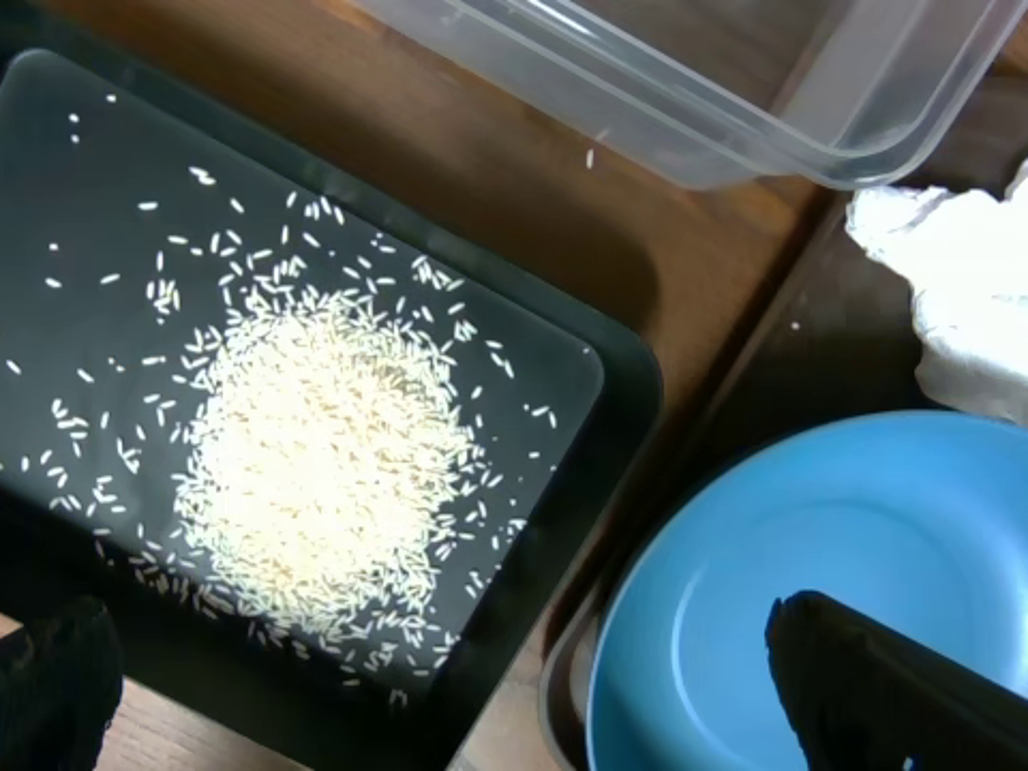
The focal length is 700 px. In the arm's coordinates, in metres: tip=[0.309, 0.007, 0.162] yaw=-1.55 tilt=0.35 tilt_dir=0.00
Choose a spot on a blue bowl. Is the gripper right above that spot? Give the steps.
Blue bowl: pixel (932, 515)
Spot straight below the gripper: (434, 427)
Offset right in the image ≈ 0.186 m
Offset up in the image ≈ -0.030 m
Image right, in the arm's axes = (cos(yaw), sin(yaw)) = (cos(-1.55), sin(-1.55)) = (0.021, -1.000)
Image up, in the arm's axes = (-sin(yaw), cos(yaw)) = (1.000, 0.021)
Move = offset right · image right + offset up · image up = 0.186 · (0.021, -1.000) + (-0.030) · (1.000, 0.021) = (-0.026, -0.187) m
New position = tip + move = (0.309, 0.007) + (-0.026, -0.187) = (0.283, -0.180) m
Distance to move = √((-0.026)² + (-0.187)²) = 0.189 m
Lined up (within 0.02 m)? 0.189 ≥ 0.02, so no
